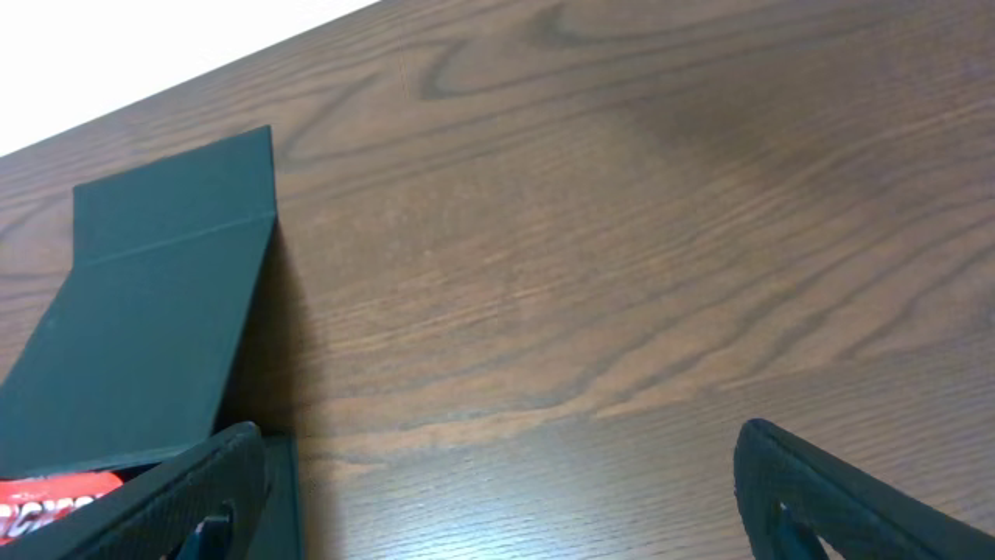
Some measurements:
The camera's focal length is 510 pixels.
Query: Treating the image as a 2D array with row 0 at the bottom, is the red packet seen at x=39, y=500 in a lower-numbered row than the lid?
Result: yes
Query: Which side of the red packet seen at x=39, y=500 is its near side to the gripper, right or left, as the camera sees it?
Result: right
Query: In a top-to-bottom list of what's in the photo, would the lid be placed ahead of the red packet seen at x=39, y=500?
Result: yes
